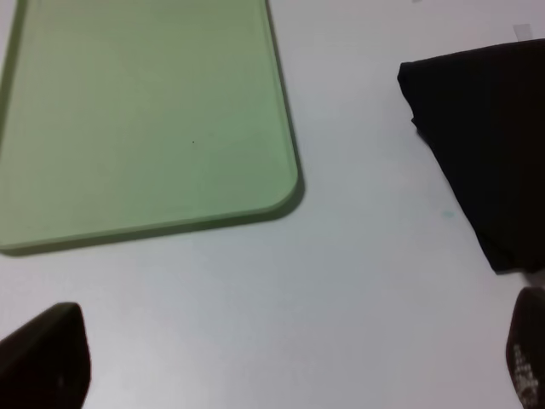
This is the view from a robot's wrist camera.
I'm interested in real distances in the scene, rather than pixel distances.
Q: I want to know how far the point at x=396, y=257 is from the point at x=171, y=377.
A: Around 18.3 cm, point to point.
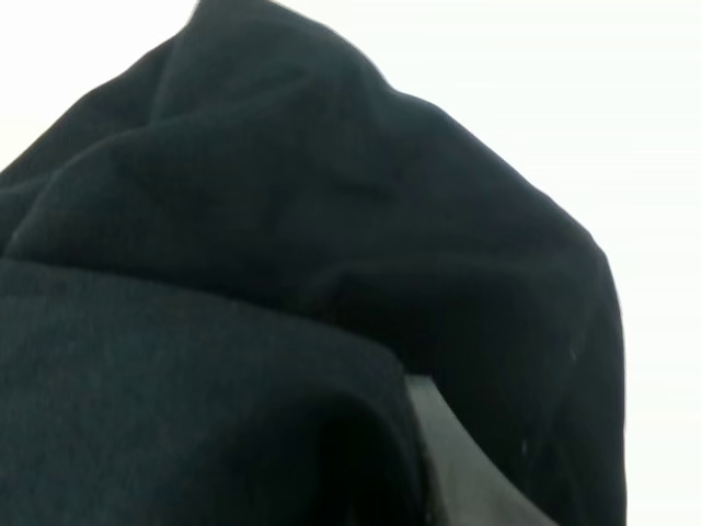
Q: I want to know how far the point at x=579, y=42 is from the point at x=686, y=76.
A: Around 6.8 cm, point to point.
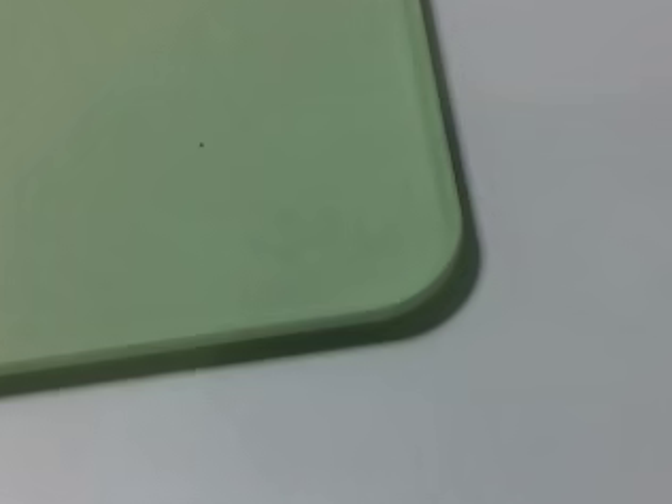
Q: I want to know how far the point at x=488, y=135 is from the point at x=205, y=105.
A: Around 10.3 cm, point to point.
